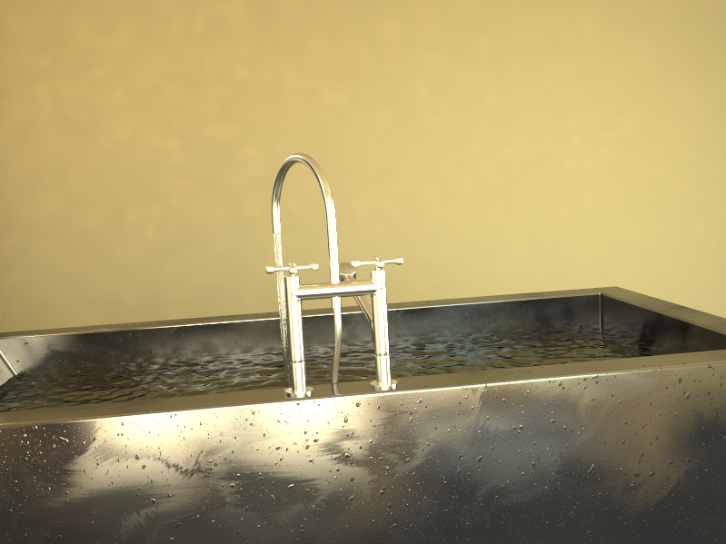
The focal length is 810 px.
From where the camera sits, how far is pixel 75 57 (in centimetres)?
458

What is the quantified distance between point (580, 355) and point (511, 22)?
10.4ft

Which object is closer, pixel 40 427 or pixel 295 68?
pixel 40 427

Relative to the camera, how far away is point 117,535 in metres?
1.49

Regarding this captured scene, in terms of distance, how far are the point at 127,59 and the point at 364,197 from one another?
61.8 inches

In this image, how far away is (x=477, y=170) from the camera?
490 centimetres

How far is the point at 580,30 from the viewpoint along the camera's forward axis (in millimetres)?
4884

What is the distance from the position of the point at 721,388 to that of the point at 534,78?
3.60 m

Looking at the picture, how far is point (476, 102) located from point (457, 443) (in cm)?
362

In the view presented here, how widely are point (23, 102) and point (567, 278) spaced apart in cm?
339

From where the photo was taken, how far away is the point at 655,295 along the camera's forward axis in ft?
16.8

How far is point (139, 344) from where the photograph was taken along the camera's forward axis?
95.4 inches

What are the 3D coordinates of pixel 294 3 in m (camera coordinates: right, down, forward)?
(-0.40, -1.56, 4.68)

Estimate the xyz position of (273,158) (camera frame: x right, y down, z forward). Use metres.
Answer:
(-0.53, -0.67, 4.76)

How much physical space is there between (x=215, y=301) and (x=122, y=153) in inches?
40.0

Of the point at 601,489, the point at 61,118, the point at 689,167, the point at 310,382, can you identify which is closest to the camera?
the point at 601,489

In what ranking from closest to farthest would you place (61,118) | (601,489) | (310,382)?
(601,489)
(310,382)
(61,118)

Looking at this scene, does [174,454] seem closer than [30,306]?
Yes

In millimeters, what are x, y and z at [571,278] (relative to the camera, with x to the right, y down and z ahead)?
(1315, 40, 5046)

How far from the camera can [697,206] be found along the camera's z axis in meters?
5.09

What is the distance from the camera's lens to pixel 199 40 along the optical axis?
15.3ft

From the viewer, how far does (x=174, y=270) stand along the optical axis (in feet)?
15.6

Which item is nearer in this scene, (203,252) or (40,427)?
(40,427)
